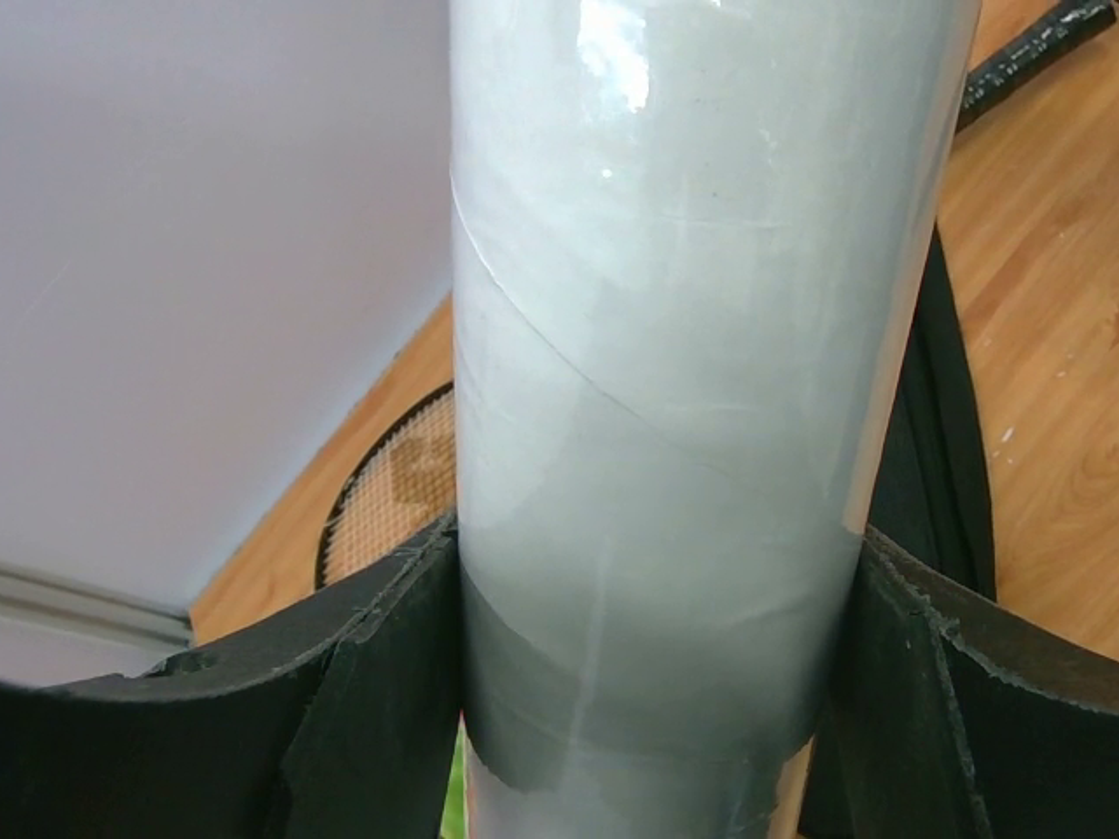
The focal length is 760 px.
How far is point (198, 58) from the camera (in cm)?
53.9
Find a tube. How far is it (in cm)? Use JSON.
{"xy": [703, 138], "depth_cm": 7.2}
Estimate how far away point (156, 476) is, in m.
0.66
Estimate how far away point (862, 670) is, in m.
0.11
